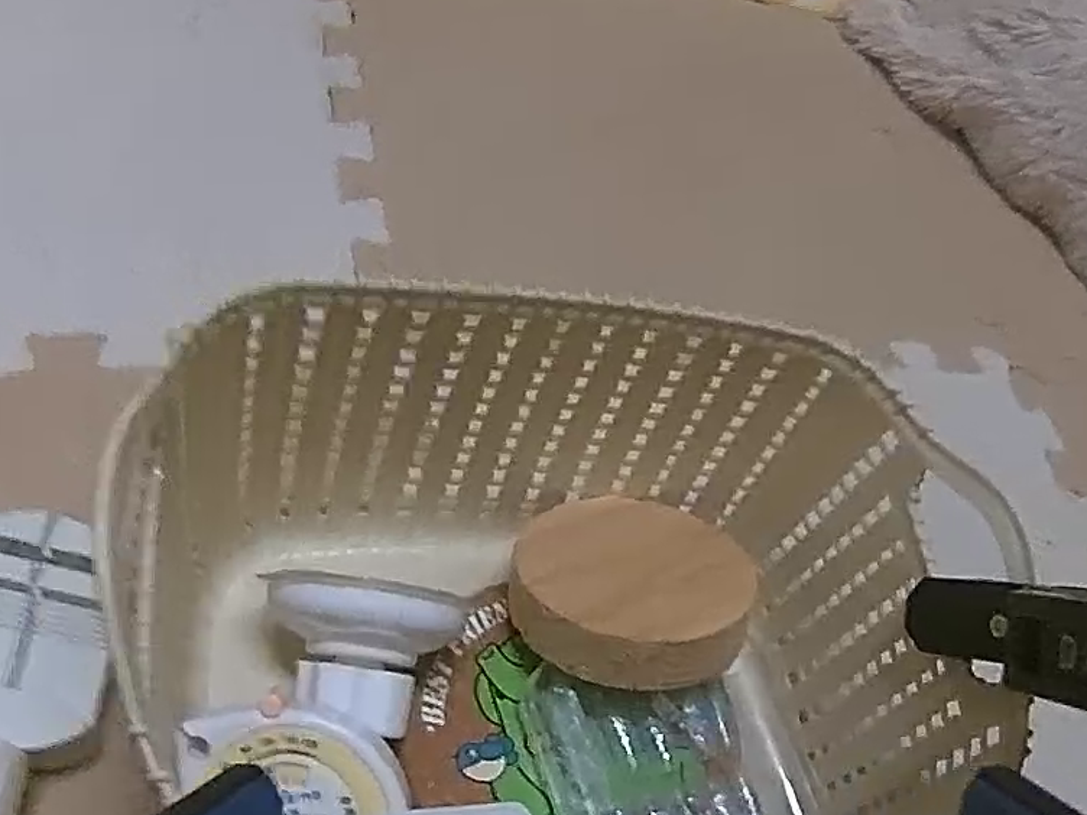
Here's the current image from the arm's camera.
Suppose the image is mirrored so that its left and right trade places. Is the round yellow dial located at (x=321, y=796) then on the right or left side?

Right

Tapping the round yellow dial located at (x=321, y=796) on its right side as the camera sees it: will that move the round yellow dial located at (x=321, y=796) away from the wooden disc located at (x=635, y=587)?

Yes

